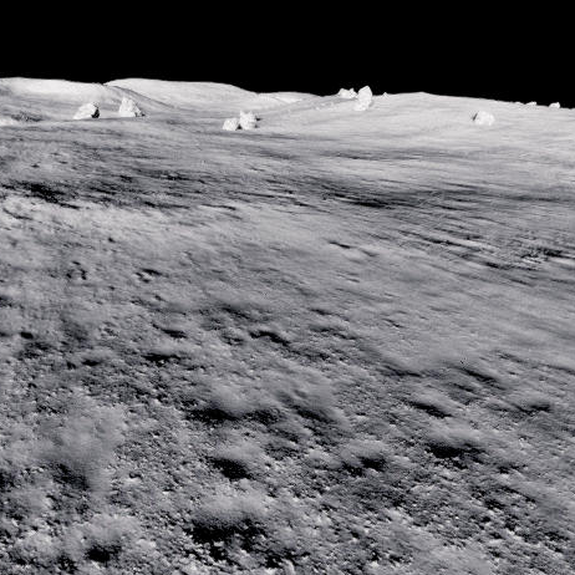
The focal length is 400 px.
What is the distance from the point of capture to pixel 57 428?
21.6 ft

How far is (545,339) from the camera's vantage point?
1133 cm

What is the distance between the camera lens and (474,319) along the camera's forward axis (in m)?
12.0

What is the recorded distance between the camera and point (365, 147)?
5694 centimetres

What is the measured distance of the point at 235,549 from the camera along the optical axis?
527cm

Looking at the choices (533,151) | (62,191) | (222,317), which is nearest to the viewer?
(222,317)

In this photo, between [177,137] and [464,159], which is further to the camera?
[177,137]

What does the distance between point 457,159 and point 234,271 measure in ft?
146

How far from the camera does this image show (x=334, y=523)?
579cm

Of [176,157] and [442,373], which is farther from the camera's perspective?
[176,157]

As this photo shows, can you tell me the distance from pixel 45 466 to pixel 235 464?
9.50 feet

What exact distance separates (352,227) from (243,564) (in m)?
16.7

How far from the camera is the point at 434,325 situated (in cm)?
1140

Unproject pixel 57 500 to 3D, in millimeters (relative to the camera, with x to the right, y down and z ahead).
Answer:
(-3215, 2957, 5481)

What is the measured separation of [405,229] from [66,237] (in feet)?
51.4

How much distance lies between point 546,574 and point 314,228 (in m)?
15.3

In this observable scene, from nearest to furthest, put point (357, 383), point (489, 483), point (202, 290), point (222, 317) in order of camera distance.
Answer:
point (489, 483) → point (357, 383) → point (222, 317) → point (202, 290)

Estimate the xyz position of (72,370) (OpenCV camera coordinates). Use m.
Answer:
(-4.45, 1.69, 7.96)

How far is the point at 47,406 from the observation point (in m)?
7.00

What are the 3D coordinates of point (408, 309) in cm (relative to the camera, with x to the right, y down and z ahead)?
(349, 59, 1217)

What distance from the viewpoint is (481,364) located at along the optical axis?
9.88 metres

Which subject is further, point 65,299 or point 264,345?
point 65,299

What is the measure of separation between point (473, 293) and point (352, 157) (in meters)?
36.9
